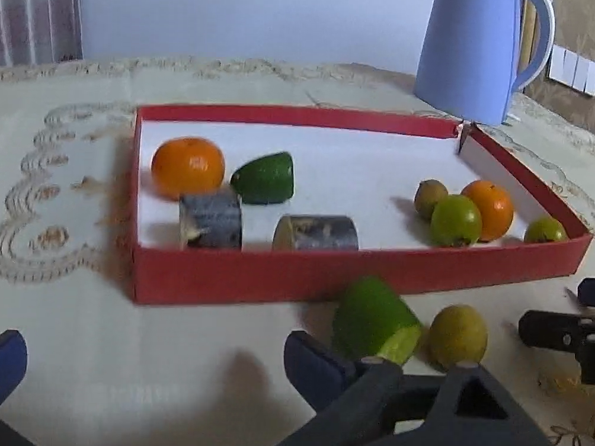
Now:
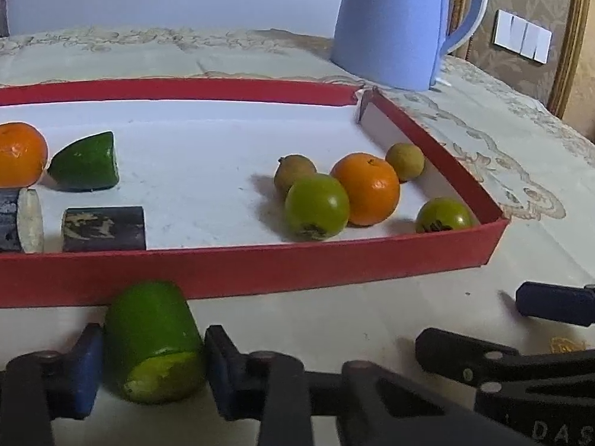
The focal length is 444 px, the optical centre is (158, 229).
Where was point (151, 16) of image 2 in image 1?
[225, 46]
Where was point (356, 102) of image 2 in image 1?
[457, 135]
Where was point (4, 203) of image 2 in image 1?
[227, 207]
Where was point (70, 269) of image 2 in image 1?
[298, 267]
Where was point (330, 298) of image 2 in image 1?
[475, 296]
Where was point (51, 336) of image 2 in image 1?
[277, 327]
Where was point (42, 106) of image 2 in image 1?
[195, 126]
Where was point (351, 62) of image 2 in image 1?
[432, 97]
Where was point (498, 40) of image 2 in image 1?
[552, 74]
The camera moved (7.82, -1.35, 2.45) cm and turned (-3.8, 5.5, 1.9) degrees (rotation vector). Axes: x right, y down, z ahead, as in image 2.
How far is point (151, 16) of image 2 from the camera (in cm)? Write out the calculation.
Match in image 1: (225, 46)
Lens distortion: too large to triangulate
Depth by eye ≈ 108.7 cm
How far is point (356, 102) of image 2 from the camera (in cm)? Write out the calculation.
Match in image 1: (457, 135)
Lens distortion: too large to triangulate
Depth by eye ≈ 33.8 cm
